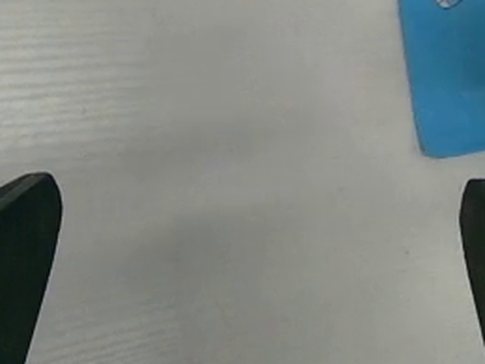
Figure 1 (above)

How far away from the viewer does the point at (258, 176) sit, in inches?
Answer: 12.0
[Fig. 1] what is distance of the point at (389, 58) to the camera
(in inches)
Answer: 12.7
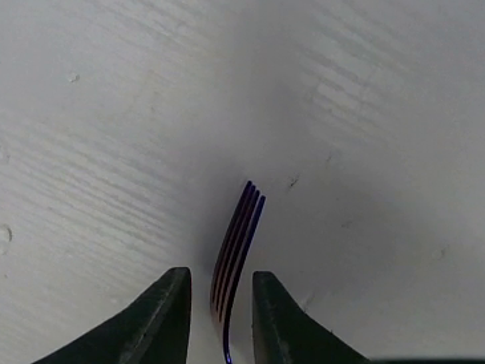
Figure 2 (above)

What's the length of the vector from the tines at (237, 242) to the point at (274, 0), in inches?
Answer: 2.7
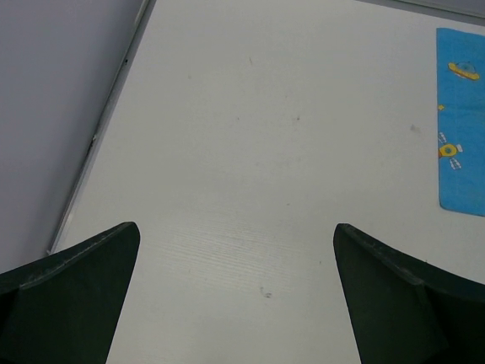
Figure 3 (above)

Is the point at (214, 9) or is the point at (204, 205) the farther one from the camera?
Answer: point at (214, 9)
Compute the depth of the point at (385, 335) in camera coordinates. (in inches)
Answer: 3.6
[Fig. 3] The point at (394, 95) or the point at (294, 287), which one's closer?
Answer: point at (294, 287)
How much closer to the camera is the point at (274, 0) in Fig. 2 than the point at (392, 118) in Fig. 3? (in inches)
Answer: 15.4
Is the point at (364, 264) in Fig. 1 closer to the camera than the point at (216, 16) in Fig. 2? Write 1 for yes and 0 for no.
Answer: 0
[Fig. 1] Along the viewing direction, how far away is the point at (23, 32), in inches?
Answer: 10.8
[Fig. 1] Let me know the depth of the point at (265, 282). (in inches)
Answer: 12.1
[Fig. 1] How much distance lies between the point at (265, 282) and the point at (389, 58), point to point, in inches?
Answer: 4.5
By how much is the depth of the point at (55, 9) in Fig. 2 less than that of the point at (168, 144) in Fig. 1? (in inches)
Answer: 5.9
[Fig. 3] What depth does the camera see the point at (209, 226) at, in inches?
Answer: 18.2
